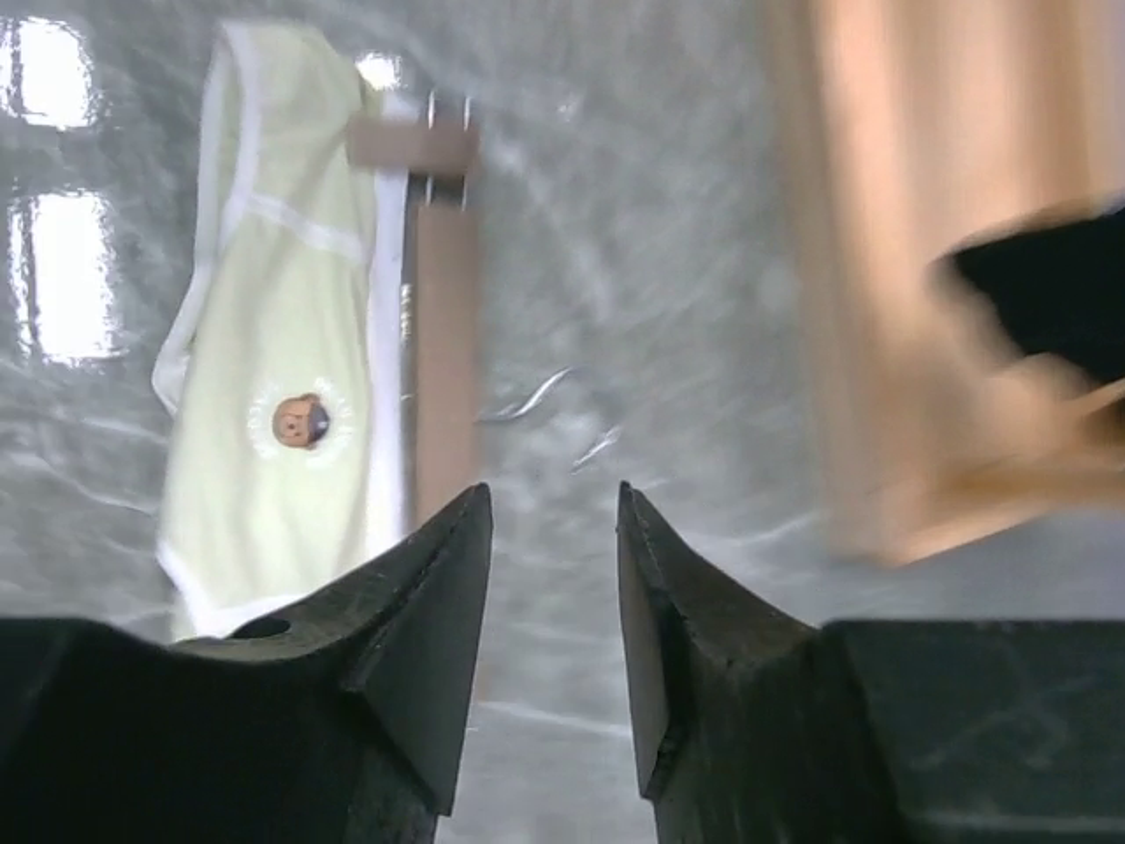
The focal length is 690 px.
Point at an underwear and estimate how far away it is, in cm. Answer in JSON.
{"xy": [290, 405], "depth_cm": 28.4}
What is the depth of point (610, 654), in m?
0.358
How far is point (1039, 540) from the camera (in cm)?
49.0
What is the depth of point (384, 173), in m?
0.311
